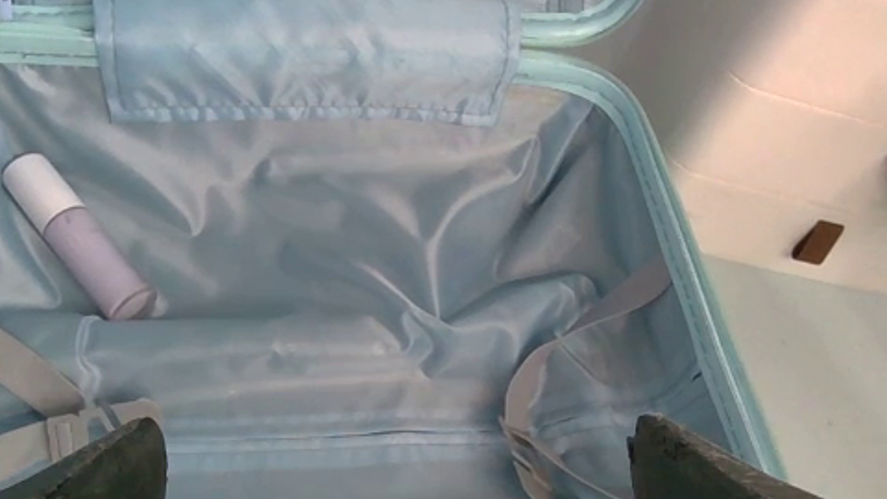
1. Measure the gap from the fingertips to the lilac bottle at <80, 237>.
378 mm
